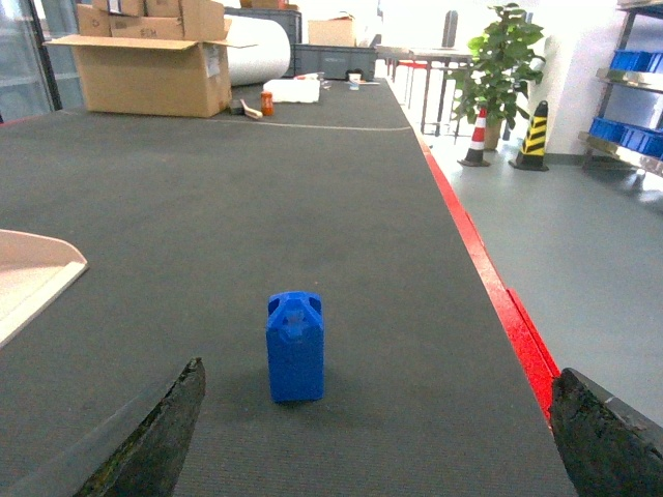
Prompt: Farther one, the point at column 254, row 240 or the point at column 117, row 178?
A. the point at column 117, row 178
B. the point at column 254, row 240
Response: A

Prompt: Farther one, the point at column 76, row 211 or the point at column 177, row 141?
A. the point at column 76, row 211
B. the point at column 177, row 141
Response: B

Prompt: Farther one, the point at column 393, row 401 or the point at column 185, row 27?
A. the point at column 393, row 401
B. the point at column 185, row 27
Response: B

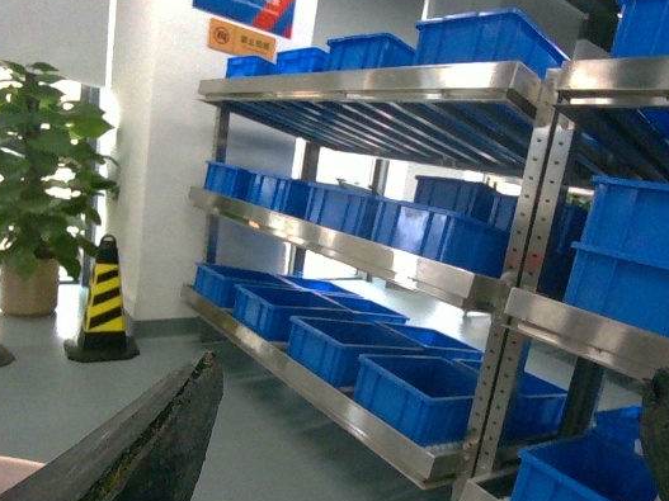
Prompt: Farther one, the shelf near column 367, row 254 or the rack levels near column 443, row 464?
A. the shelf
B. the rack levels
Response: A

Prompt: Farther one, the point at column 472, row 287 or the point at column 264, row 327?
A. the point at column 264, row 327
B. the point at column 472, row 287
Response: A

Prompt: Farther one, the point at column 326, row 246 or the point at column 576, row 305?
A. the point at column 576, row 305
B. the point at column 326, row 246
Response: B

